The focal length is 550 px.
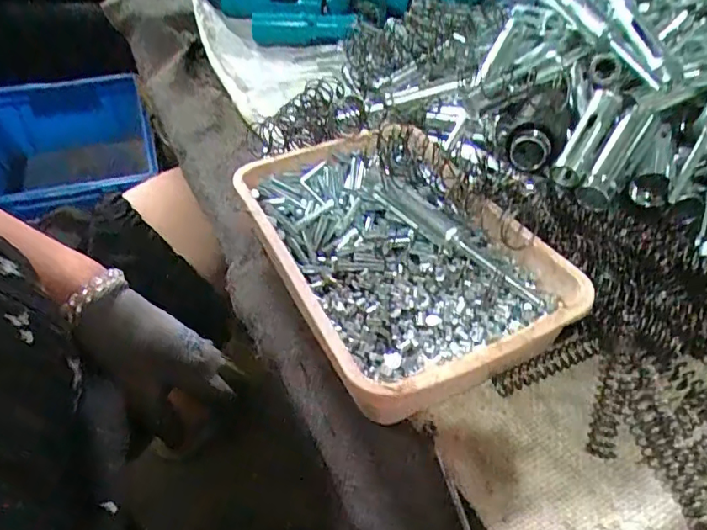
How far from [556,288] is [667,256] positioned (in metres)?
0.067

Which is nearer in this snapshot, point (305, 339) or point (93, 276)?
point (305, 339)

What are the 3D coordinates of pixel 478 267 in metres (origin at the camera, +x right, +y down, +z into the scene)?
(0.074, 0.002, 0.325)

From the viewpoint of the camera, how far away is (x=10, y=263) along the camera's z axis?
28.1 cm

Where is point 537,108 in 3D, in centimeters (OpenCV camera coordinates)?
(11.4, -9.6, 34.1)

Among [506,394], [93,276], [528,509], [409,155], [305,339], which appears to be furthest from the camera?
[93,276]

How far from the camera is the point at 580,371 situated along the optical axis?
300mm

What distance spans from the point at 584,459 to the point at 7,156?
1.096 metres

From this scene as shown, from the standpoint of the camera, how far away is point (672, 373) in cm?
29.1

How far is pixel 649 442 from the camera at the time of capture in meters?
0.270

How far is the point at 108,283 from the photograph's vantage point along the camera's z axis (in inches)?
16.85

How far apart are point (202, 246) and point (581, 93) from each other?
1.196 feet

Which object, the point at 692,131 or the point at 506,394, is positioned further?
the point at 692,131

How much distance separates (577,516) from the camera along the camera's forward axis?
24.1cm

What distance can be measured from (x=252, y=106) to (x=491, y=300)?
30.2 cm

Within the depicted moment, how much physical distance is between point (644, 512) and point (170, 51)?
1.896ft

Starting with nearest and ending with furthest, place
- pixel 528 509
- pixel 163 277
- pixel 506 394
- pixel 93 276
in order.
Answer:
1. pixel 528 509
2. pixel 506 394
3. pixel 93 276
4. pixel 163 277

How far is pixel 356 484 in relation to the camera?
254mm

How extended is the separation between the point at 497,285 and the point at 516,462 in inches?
3.87

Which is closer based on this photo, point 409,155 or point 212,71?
point 409,155

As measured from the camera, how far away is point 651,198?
0.329m

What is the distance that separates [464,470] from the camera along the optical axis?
0.852 feet

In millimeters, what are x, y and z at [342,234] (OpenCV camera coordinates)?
(-7, -19, 349)
